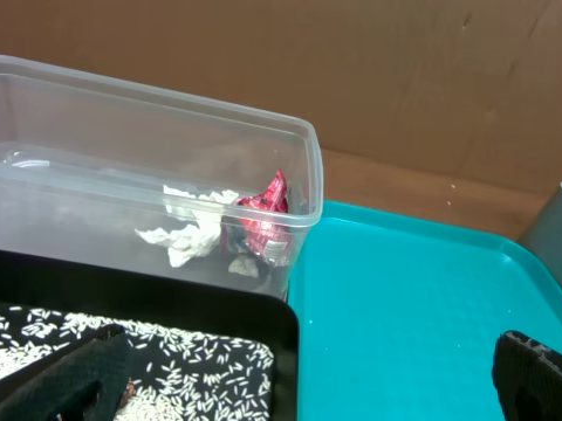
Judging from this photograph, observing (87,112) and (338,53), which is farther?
(338,53)

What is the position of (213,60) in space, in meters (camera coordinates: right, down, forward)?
(-0.096, -0.219, 0.563)

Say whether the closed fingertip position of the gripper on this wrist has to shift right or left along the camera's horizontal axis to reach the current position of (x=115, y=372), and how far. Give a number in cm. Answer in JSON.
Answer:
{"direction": "left", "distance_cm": 4.6}

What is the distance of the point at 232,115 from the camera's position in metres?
0.389

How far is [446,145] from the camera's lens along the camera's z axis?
1.988 ft

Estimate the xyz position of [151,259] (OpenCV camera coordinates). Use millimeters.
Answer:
(-96, 36, 294)

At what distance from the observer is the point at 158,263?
29.8cm

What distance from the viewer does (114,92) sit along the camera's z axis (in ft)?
1.250

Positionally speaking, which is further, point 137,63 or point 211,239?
point 137,63

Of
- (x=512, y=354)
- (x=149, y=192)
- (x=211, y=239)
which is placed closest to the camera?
(x=512, y=354)

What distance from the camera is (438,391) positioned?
0.911ft

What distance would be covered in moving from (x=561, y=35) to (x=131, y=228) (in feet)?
2.014

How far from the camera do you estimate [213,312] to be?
0.276 m

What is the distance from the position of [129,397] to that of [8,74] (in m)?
0.310

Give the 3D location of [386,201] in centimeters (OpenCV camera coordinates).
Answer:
(14.6, -1.2, 51.4)

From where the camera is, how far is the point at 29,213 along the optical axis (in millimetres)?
276

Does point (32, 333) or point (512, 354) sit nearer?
point (512, 354)

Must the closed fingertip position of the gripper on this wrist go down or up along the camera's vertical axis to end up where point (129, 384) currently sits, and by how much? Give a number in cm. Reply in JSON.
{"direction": "down", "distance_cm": 7.4}

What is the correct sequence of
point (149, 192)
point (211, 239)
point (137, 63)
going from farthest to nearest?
point (137, 63), point (211, 239), point (149, 192)

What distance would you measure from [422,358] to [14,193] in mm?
320

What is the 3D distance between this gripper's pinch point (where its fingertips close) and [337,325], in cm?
23.2

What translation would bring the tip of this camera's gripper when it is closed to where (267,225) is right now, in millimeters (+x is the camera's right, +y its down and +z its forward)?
(-16, -24, 158)

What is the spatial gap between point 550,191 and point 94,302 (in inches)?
28.38

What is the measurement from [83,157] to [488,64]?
55.0 centimetres

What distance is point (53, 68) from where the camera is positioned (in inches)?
14.72

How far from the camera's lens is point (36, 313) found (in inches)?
10.72
